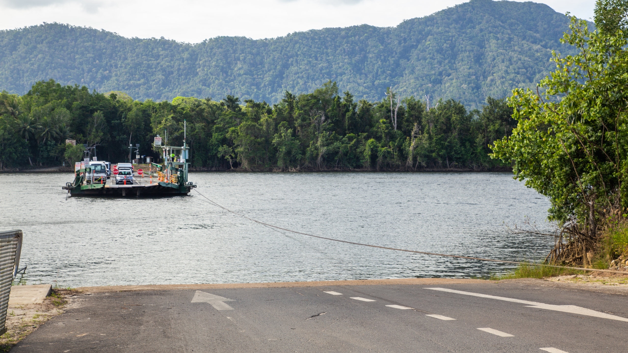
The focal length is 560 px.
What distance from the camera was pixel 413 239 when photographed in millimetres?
31047

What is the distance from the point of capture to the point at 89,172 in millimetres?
63719

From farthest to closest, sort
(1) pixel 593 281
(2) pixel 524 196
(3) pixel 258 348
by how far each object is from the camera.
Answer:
(2) pixel 524 196, (1) pixel 593 281, (3) pixel 258 348

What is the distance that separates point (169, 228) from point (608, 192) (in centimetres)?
2613

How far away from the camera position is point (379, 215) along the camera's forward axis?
145ft

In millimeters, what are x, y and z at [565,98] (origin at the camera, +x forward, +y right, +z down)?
(17406, 7854, -2429)

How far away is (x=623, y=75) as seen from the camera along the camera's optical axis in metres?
15.7

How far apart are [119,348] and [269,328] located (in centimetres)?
199

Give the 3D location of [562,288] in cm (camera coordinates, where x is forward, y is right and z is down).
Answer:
(1096, 489, 220)

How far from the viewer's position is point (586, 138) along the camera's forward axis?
16.9m

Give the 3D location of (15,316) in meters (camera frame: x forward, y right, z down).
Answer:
(7.81, -4.18, 1.96)

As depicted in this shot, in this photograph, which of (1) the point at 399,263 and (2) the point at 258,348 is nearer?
(2) the point at 258,348

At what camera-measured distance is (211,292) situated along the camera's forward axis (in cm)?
1117

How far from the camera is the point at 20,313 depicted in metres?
8.05

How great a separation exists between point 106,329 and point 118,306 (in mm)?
1902

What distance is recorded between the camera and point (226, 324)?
25.4 feet

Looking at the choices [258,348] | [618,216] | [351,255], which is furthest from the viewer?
[351,255]

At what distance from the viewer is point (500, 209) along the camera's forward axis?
4888 cm

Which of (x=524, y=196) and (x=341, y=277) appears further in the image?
(x=524, y=196)

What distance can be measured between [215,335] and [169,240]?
24367 millimetres

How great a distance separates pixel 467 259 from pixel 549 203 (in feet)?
120

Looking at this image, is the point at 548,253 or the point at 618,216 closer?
the point at 618,216

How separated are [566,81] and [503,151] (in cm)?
288
